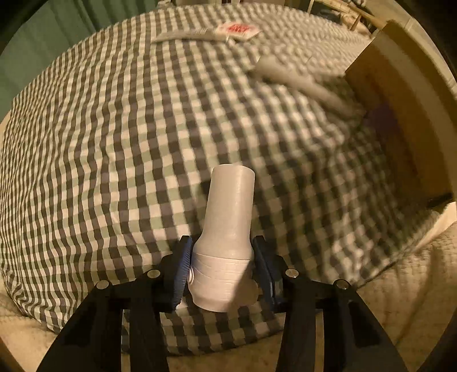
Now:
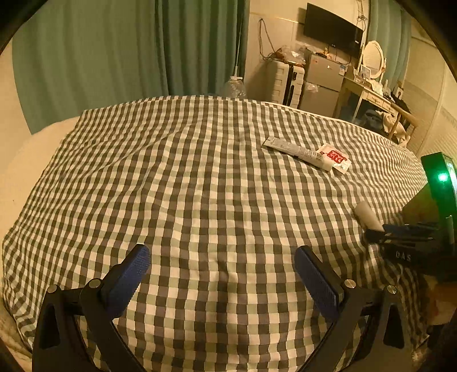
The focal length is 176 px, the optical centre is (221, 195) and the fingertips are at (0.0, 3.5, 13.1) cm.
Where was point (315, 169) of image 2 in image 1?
[207, 42]
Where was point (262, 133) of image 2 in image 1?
[154, 33]
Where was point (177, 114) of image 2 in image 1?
[80, 55]
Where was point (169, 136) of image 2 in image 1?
[71, 75]
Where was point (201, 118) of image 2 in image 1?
[98, 47]
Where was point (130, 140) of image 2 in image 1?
[47, 96]
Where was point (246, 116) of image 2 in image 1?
[139, 27]
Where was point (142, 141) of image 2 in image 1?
[55, 91]
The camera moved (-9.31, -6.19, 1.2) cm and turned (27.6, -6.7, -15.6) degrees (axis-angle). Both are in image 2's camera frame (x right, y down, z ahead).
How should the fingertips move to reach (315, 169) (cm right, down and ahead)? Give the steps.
Match in image 1: (207, 42)
Lens distortion: too large to triangulate
Depth ≈ 24.0 cm
Right of the camera ≈ 14.4 cm
Down from the camera ≈ -4.0 cm
Offset = (right, down, depth) - fingertips = (14.4, -4.0, 24.0) - (0.0, 3.5, 13.1) = (14.4, -7.5, 10.9) cm
Would closing now pinch that exact spot? no
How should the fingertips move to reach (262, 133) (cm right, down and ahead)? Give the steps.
Match in image 1: (154, 33)
Lens distortion: too large to triangulate
Depth ≈ 28.5 cm
Right of the camera ≈ 7.0 cm
Down from the camera ≈ -10.7 cm
Offset = (right, down, depth) - fingertips = (7.0, -10.7, 28.5) - (0.0, 3.5, 13.1) = (7.0, -14.2, 15.4) cm
Would closing now pinch that exact spot? no
